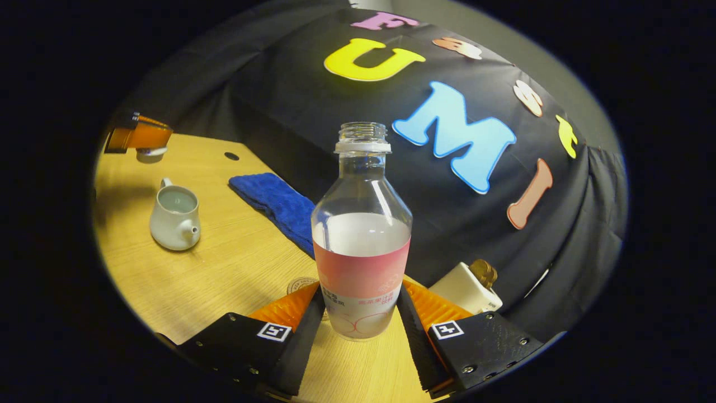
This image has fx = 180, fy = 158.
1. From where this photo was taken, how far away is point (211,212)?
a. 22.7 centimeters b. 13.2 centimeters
a
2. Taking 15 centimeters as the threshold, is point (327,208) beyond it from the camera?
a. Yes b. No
b
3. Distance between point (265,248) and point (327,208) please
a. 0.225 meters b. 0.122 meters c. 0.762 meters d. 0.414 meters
a
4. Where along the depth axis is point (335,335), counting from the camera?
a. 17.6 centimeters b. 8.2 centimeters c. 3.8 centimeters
a
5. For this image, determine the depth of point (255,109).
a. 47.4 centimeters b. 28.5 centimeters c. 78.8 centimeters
a
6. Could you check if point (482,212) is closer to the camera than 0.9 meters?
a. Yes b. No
a
